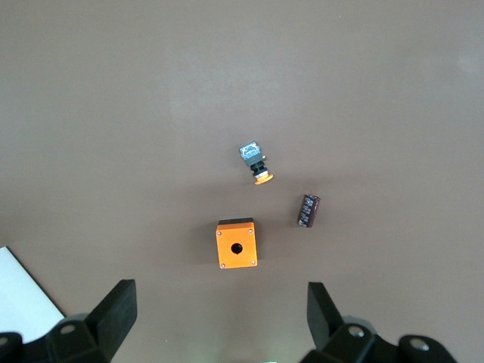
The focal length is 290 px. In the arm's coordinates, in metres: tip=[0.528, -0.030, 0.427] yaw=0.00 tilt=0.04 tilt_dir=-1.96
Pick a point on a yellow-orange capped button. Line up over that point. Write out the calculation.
Yellow-orange capped button: pixel (255, 162)
Going straight down, the gripper lands at: (239, 179)
Gap right in the picture ≈ 0.030 m
Gap up in the picture ≈ 0.034 m
Picture right, in the arm's axes = (cos(yaw), sin(yaw)) = (cos(0.00), sin(0.00)) = (1.000, 0.000)
Picture up, in the arm's axes = (-sin(yaw), cos(yaw)) = (0.000, 1.000)
Move = gap right * picture right + gap up * picture up = 0.030 * (1.000, 0.000) + 0.034 * (0.000, 1.000) = (0.030, 0.034) m
New position = tip + move = (0.528, -0.030) + (0.030, 0.034) = (0.558, 0.004) m
Distance to move = sqrt(0.030^2 + 0.034^2) = 0.045 m
Already lined up (within 0.02 m)? 0.045 >= 0.02, so no
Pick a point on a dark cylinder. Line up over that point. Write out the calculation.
Dark cylinder: pixel (307, 210)
Going straight down, the gripper lands at: (239, 179)
Gap right in the picture ≈ 0.132 m
Gap up in the picture ≈ -0.061 m
Picture right, in the arm's axes = (cos(yaw), sin(yaw)) = (cos(0.00), sin(0.00)) = (1.000, 0.000)
Picture up, in the arm's axes = (-sin(yaw), cos(yaw)) = (0.000, 1.000)
Move = gap right * picture right + gap up * picture up = 0.132 * (1.000, 0.000) + (-0.061) * (0.000, 1.000) = (0.132, -0.061) m
New position = tip + move = (0.528, -0.030) + (0.132, -0.061) = (0.660, -0.091) m
Distance to move = sqrt(0.132^2 + (-0.061)^2) = 0.145 m
Already lined up (within 0.02 m)? 0.145 >= 0.02, so no
